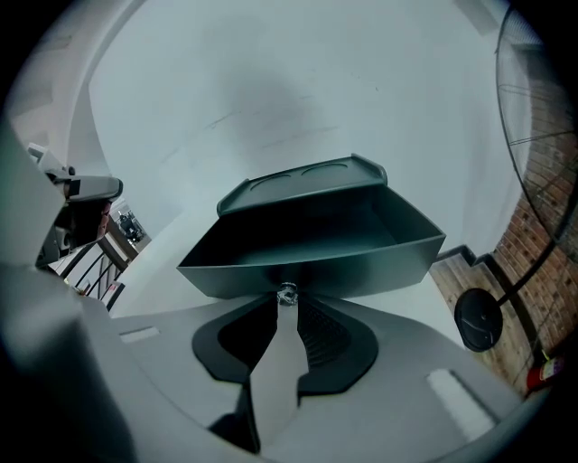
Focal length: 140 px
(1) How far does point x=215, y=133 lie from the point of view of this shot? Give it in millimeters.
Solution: About 405 millimeters.
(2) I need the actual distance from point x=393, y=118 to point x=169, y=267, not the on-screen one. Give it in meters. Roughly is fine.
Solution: About 0.81 meters.
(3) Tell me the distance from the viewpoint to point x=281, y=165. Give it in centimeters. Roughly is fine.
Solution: About 47 centimeters.
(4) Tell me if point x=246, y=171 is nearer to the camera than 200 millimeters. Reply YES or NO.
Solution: NO.
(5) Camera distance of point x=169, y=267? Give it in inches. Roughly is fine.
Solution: About 11 inches.
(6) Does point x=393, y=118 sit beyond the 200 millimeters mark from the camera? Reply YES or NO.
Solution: YES.
